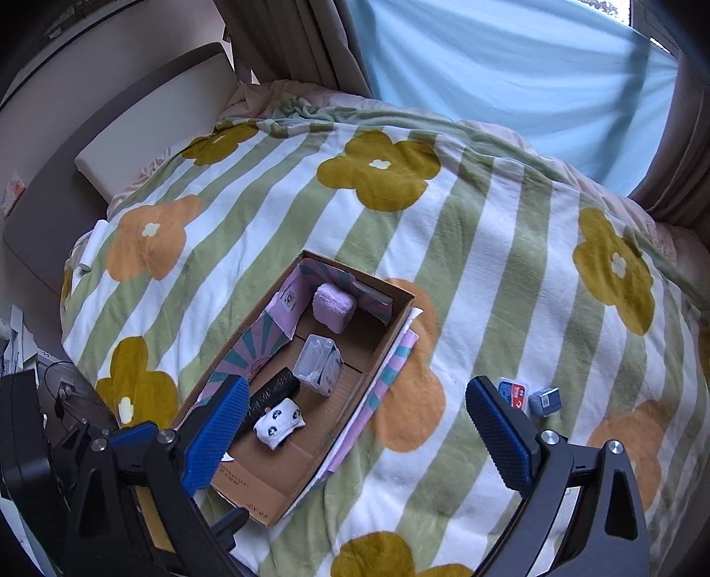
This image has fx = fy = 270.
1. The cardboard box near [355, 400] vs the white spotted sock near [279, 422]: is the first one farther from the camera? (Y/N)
N
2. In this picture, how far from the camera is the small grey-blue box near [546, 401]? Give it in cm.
~29 centimetres
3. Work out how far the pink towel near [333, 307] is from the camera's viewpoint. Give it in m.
~0.35 metres
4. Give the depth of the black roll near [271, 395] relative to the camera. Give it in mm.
~334 millimetres
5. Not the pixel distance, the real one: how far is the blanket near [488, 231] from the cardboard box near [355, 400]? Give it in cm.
~35 centimetres
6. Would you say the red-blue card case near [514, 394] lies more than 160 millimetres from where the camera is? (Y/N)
Y
